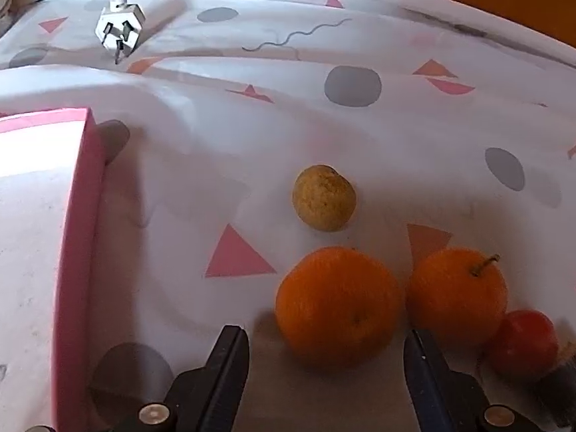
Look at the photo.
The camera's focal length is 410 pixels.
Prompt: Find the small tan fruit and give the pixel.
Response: (323, 197)

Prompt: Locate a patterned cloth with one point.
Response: (461, 137)

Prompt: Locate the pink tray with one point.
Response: (79, 230)

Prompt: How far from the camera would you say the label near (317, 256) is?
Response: I can't see the label here.

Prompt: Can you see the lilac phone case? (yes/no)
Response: No.

